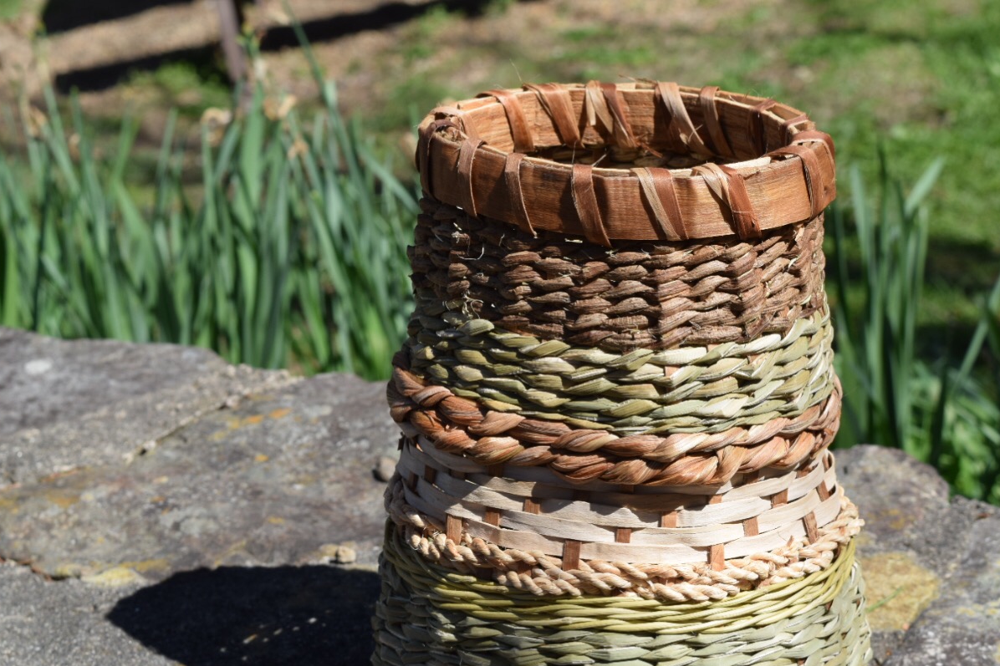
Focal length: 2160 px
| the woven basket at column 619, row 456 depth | 74.3 cm |
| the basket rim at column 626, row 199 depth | 71.9 cm |
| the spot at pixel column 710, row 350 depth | 74.1 cm |
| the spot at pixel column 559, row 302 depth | 73.7 cm |
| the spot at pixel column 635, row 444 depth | 73.9 cm |
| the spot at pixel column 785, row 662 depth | 78.6 cm |
